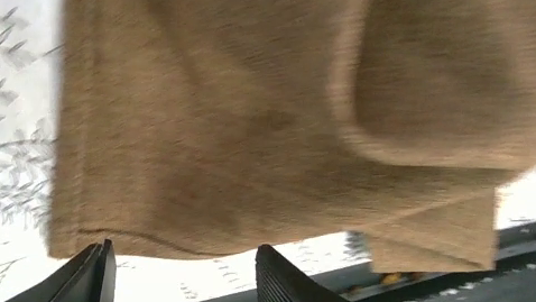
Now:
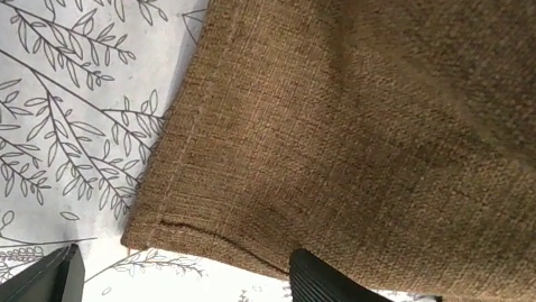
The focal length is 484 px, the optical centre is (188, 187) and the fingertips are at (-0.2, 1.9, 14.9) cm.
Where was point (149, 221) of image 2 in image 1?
[66, 231]
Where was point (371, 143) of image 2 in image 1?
[230, 123]
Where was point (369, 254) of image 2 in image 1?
[252, 217]
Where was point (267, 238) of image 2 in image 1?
[174, 226]
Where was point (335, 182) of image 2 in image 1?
[214, 163]
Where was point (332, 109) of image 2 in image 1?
[198, 103]
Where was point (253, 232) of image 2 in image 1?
[163, 224]
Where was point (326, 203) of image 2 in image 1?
[211, 183]
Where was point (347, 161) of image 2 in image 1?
[218, 143]
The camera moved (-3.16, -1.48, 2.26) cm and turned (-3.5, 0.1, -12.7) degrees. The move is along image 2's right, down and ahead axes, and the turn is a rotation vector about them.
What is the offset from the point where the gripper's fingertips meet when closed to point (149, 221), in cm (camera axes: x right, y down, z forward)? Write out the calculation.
In image 1: (66, 231)
Lens distortion: small
Corrected for the turn = (66, 231) rotated by (3.5, -0.1, 12.7) degrees = (62, 174)
Disparity in x = 62 − 149 = -87 px
Pixels from centre = 62 − 188 = -126 px
Depth = (focal length × move right − pixels from centre × move ahead) ÷ disparity = (484 × (-3.16) − (-126) × 2.26) ÷ (-87) = (-1529.44 − (-284.76)) ÷ (-87) = -1244.68 ÷ (-87) = 14.3 cm
Right of the camera = (x − centre x) × depth ÷ focal length = (149 − 188) × 14.3 ÷ 484 = -1.2 cm
Down from the camera = (y − centre y) × depth ÷ focal length = (221 − 187) × 14.3 ÷ 484 = 1.0 cm
From the fingertips = (right, down, depth) − fingertips = (-1.2, 1.0, 14.3) − (-0.2, 1.9, 14.9) = (-1.0, -0.9, -0.6) cm
Between the fingers? maybe
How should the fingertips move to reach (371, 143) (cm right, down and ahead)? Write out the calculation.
In image 1: (230, 123)
Lens distortion: small
Corrected for the turn = (230, 123) rotated by (3.5, -0.1, 12.7) degrees = (246, 104)
Disparity in x = 246 − 371 = -125 px
Pixels from centre = 246 − 188 = 58 px
Depth = (focal length × move right − pixels from centre × move ahead) ÷ disparity = (484 × (-3.16) − 58 × 2.26) ÷ (-125) = (-1529.44 − 131.08) ÷ (-125) = -1660.52 ÷ (-125) = 13.3 cm
Right of the camera = (x − centre x) × depth ÷ focal length = (371 − 188) × 13.3 ÷ 484 = 5.0 cm
Down from the camera = (y − centre y) × depth ÷ focal length = (143 − 187) × 13.3 ÷ 484 = -1.2 cm
From the fingertips = (right, down, depth) − fingertips = (5.0, -1.2, 13.3) − (-0.2, 1.9, 14.9) = (5.2, -3.1, -1.6) cm
Between the fingers? no
